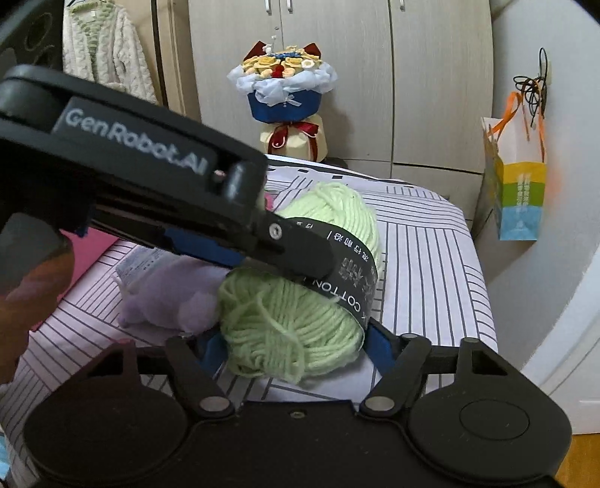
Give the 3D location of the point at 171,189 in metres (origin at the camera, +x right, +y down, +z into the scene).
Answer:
(-0.023, -0.013, 0.047)

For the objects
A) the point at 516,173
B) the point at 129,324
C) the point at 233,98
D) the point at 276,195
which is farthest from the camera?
the point at 233,98

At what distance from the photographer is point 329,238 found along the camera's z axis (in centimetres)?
12.4

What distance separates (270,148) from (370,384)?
2.313 ft

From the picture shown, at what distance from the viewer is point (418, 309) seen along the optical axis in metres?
0.178

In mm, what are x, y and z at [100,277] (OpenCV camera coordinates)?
(-189, 17, 222)

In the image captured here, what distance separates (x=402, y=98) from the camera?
73.2 cm

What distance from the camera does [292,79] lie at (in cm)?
56.3

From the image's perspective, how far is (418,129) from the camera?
778 mm

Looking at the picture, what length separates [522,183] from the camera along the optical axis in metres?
0.390

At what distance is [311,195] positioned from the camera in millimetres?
160

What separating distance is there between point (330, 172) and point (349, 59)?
569mm

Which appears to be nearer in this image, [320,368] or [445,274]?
[320,368]

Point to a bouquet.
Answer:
(285, 90)

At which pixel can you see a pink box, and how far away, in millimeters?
[90, 248], 234 millimeters

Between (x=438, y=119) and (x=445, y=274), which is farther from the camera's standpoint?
(x=438, y=119)

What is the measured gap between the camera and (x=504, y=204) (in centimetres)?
43.9

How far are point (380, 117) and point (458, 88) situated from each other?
29.1cm

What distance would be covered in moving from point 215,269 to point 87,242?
18.2cm
